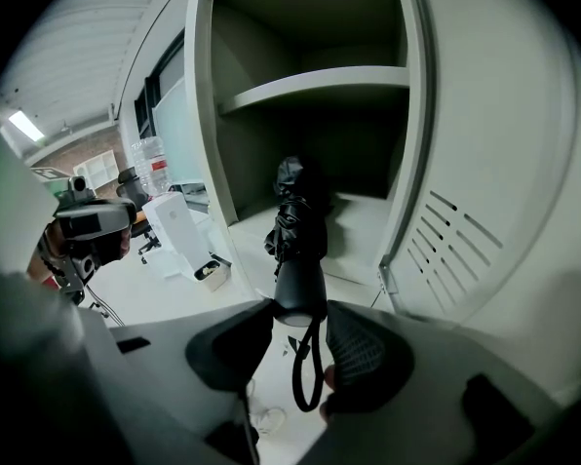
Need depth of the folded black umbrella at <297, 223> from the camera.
~14.5 cm
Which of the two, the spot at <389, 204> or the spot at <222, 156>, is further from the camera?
the spot at <389, 204>
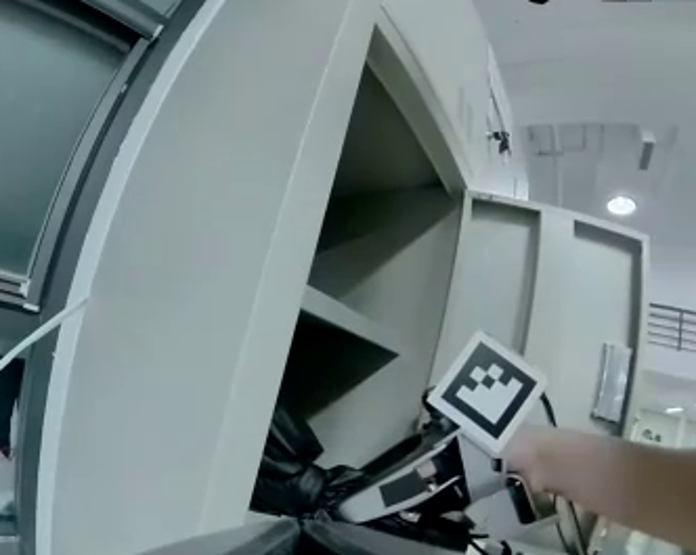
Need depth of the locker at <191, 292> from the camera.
~18.4 cm
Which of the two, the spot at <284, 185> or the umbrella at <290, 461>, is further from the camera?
the umbrella at <290, 461>
